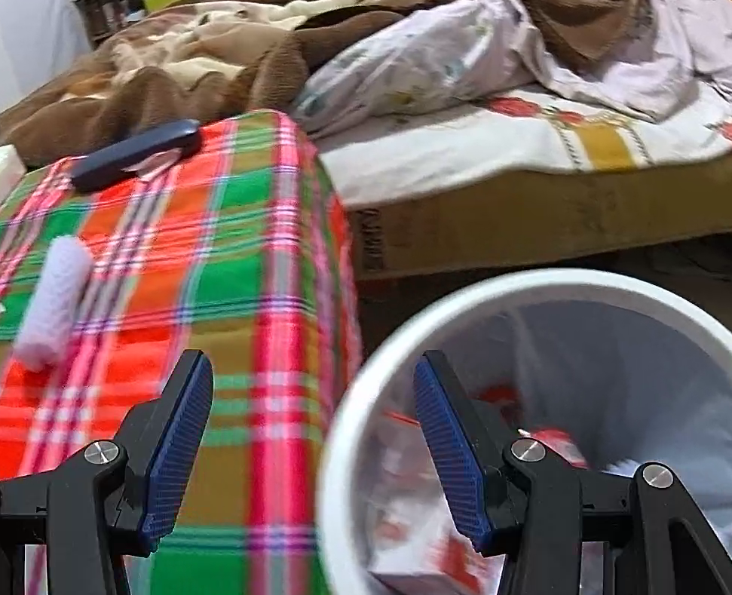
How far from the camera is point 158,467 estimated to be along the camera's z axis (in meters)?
0.075

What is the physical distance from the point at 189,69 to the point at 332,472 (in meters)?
0.717

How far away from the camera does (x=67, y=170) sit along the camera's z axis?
1.439 ft

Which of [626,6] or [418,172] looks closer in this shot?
[418,172]

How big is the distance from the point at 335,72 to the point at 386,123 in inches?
4.27

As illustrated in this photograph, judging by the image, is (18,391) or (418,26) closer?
(18,391)

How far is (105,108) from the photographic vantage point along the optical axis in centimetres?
55.9

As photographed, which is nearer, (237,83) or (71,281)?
(71,281)

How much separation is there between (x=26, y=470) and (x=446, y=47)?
0.709 metres

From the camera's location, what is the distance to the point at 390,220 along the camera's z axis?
600mm

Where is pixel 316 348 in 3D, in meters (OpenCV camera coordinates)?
(-0.027, 0.028, 0.255)

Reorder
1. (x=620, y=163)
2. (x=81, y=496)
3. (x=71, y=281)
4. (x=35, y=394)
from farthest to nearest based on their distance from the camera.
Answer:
1. (x=620, y=163)
2. (x=71, y=281)
3. (x=35, y=394)
4. (x=81, y=496)

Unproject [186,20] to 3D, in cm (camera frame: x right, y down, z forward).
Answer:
(-56.5, -89.2, 122.5)

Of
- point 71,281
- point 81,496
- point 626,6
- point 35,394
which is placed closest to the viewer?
point 81,496

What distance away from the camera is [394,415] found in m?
0.222

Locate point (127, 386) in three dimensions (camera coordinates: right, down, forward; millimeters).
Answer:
(-131, 53, 231)

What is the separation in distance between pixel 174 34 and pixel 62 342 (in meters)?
1.226

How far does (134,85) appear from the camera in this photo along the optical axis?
57.1 centimetres

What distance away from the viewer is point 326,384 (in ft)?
0.804

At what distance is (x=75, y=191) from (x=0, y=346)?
8.25 inches

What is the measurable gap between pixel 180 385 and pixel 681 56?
3.348 feet

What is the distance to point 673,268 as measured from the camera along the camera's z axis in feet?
2.972

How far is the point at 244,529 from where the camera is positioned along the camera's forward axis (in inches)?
6.96
